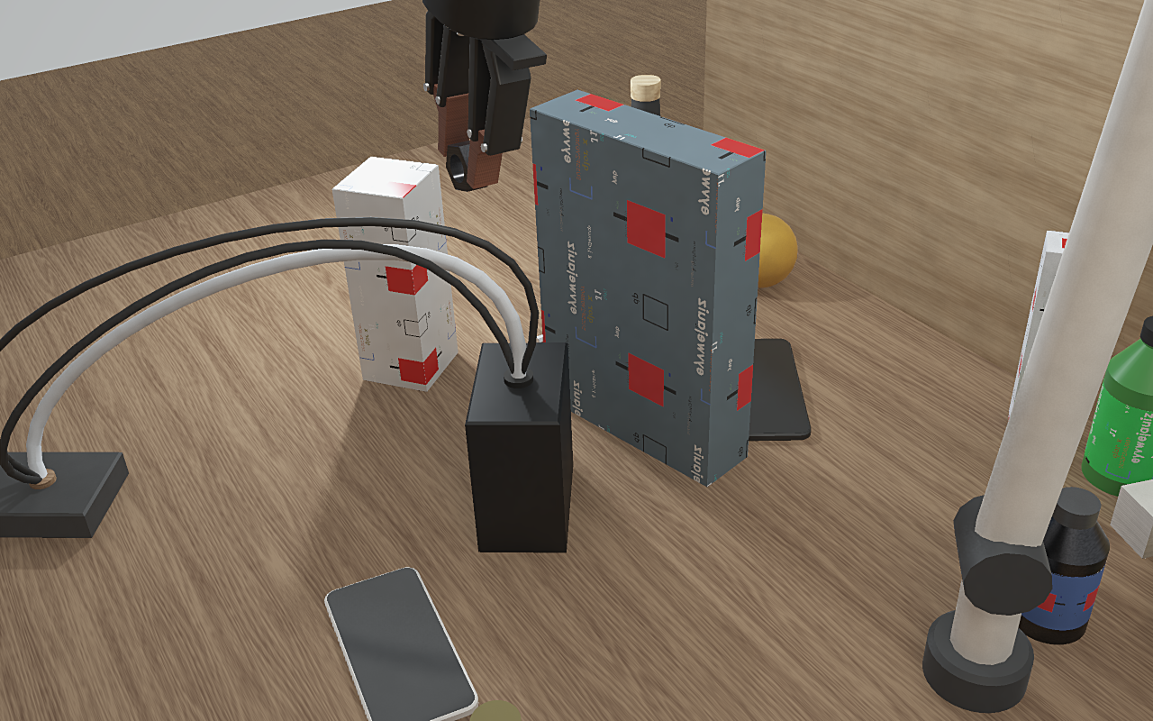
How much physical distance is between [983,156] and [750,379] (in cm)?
63.8

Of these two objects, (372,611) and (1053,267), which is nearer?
(372,611)

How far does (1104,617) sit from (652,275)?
42.5 cm

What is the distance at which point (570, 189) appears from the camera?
3.173 feet

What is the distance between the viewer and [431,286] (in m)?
1.109

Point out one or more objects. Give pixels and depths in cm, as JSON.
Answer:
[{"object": "phone", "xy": [399, 650], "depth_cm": 85.1}]

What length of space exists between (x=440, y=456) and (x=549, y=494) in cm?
17.8

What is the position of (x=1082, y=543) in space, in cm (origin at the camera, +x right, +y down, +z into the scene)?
(34.6, 12.5, 80.3)

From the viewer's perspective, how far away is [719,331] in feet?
3.030

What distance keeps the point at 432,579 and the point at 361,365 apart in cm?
29.8

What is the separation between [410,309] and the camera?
3.570 feet

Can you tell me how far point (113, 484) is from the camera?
1.014m

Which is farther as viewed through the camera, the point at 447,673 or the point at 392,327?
the point at 392,327

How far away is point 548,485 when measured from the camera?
0.902 meters

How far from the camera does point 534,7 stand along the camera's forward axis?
0.583 meters

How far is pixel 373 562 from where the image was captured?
940 millimetres

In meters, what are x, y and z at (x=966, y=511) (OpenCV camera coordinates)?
(0.257, 0.099, 0.772)

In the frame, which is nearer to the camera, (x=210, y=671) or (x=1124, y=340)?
(x=210, y=671)
